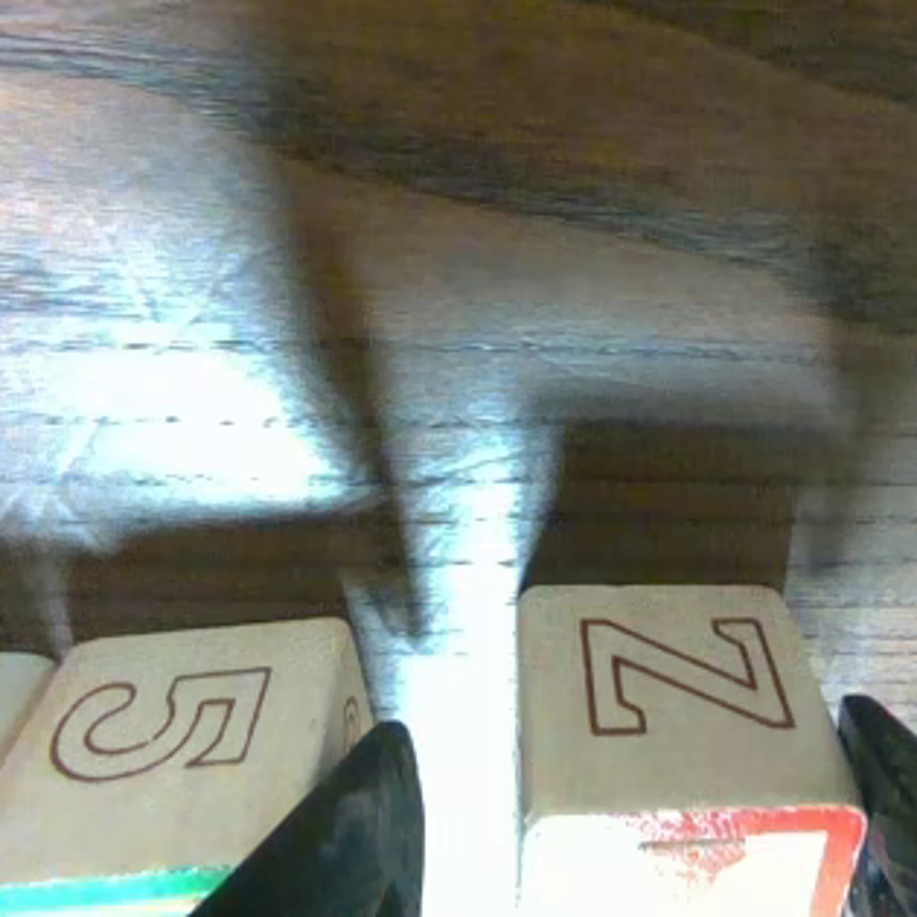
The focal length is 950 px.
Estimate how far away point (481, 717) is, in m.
0.112
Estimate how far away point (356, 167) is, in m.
0.079
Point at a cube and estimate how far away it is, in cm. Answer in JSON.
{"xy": [691, 816], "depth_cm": 8.1}
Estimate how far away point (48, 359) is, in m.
0.085
